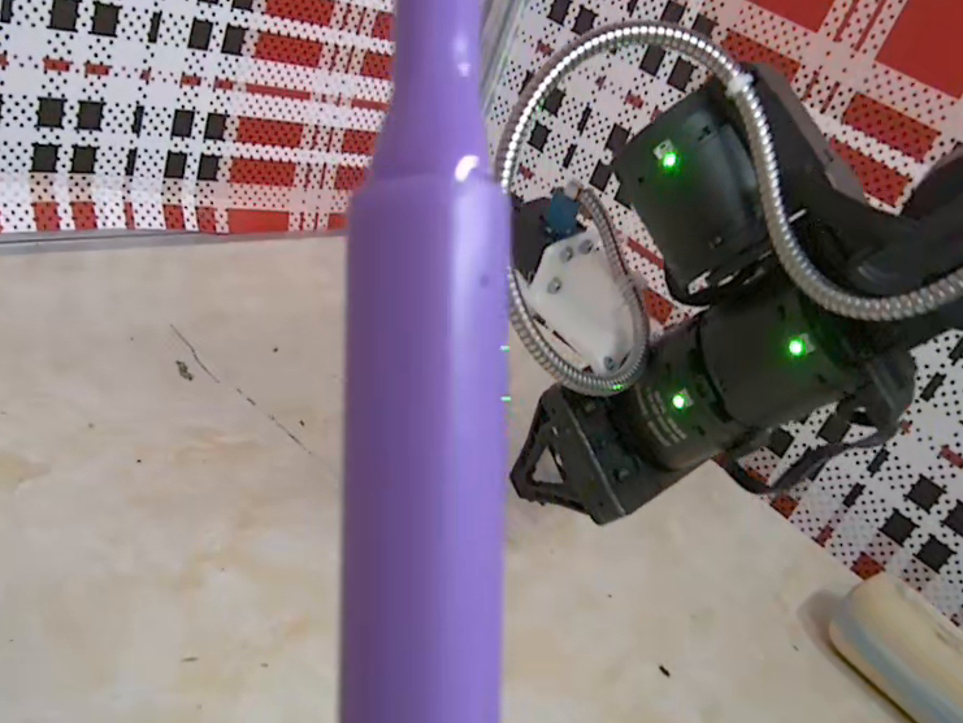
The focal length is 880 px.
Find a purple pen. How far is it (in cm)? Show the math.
Location: (425, 319)
Endpoints: (343, 551), (501, 554)
Apparent span = √((501 − 343)² + (554 − 551)²) = 158 px
Actual span ≈ 1.2 cm
Depth = focal length × actual span ÷ apparent span = 880 × 1.2 ÷ 158 = 6.7 cm
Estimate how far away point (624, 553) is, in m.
0.576
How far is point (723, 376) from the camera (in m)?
0.358
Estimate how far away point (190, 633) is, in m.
0.404
